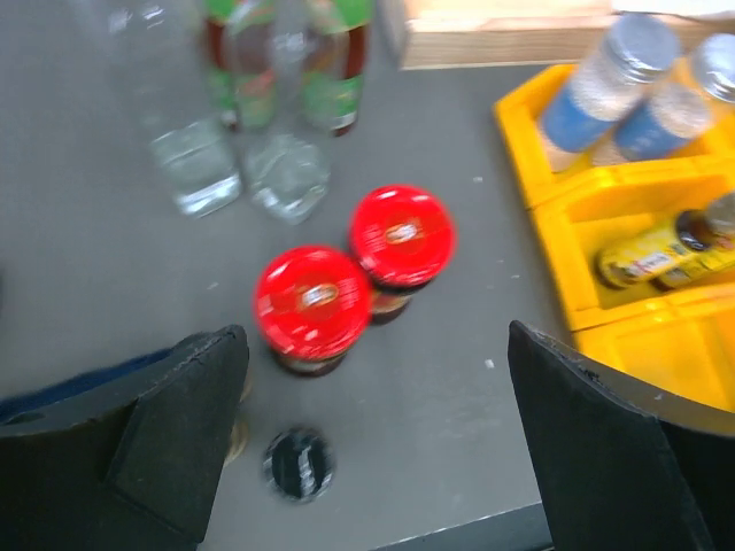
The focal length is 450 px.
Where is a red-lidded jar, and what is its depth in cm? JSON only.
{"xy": [312, 293], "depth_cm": 25.2}
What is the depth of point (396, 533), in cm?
34.3
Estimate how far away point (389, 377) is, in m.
0.380
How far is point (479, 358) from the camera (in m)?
0.398
